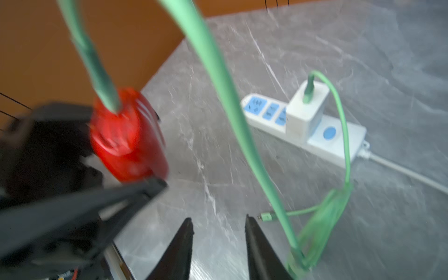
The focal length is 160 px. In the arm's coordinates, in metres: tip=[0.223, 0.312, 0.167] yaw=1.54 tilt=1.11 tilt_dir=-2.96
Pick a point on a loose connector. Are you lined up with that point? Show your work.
Loose connector: at (266, 216)
Going straight down, the gripper lands at: (264, 241)
Error right in the picture ≈ 0.007 m
Error up in the picture ≈ 0.027 m
Picture right, in the arm's axes = (cos(yaw), sin(yaw)) = (cos(1.54), sin(1.54)) = (0.031, 1.000)
Picture up, in the arm's axes = (-sin(yaw), cos(yaw)) = (-1.000, 0.031)
Move = error right * picture right + error up * picture up = 0.007 * (0.031, 1.000) + 0.027 * (-1.000, 0.031) = (-0.027, 0.008) m
Target = tip + move = (0.223, 0.312) + (-0.027, 0.008) = (0.196, 0.320) m
Length of the move = sqrt((-0.027)^2 + 0.008^2) = 0.028 m
Lined up (within 0.02 m)? 0.028 >= 0.02, so no
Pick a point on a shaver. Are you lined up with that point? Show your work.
Shaver: at (128, 140)
Going straight down, the gripper lands at: (264, 241)
Error right in the picture ≈ -0.029 m
Error up in the picture ≈ 0.032 m
Picture right, in the arm's axes = (cos(yaw), sin(yaw)) = (cos(1.54), sin(1.54)) = (0.031, 1.000)
Picture up, in the arm's axes = (-sin(yaw), cos(yaw)) = (-1.000, 0.031)
Move = error right * picture right + error up * picture up = -0.029 * (0.031, 1.000) + 0.032 * (-1.000, 0.031) = (-0.033, -0.028) m
Target = tip + move = (0.223, 0.312) + (-0.033, -0.028) = (0.190, 0.284) m
Length of the move = sqrt((-0.033)^2 + (-0.028)^2) = 0.043 m
Lined up (within 0.02 m)? 0.043 >= 0.02, so no
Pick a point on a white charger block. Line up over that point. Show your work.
White charger block: at (307, 109)
Going straight down, the gripper lands at: (264, 241)
Error right in the picture ≈ 0.082 m
Error up in the picture ≈ 0.119 m
Picture right, in the arm's axes = (cos(yaw), sin(yaw)) = (cos(1.54), sin(1.54)) = (0.031, 1.000)
Picture up, in the arm's axes = (-sin(yaw), cos(yaw)) = (-1.000, 0.031)
Move = error right * picture right + error up * picture up = 0.082 * (0.031, 1.000) + 0.119 * (-1.000, 0.031) = (-0.116, 0.086) m
Target = tip + move = (0.223, 0.312) + (-0.116, 0.086) = (0.107, 0.398) m
Length of the move = sqrt((-0.116)^2 + 0.086^2) = 0.144 m
Lined up before moving (within 0.02 m)? 0.144 >= 0.02, so no
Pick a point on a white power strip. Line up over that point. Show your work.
White power strip: at (266, 111)
Going straight down, the gripper lands at: (264, 241)
Error right in the picture ≈ 0.037 m
Error up in the picture ≈ 0.176 m
Picture right, in the arm's axes = (cos(yaw), sin(yaw)) = (cos(1.54), sin(1.54)) = (0.031, 1.000)
Picture up, in the arm's axes = (-sin(yaw), cos(yaw)) = (-1.000, 0.031)
Move = error right * picture right + error up * picture up = 0.037 * (0.031, 1.000) + 0.176 * (-1.000, 0.031) = (-0.175, 0.042) m
Target = tip + move = (0.223, 0.312) + (-0.175, 0.042) = (0.048, 0.354) m
Length of the move = sqrt((-0.175)^2 + 0.042^2) = 0.180 m
Lined up before moving (within 0.02 m)? 0.180 >= 0.02, so no
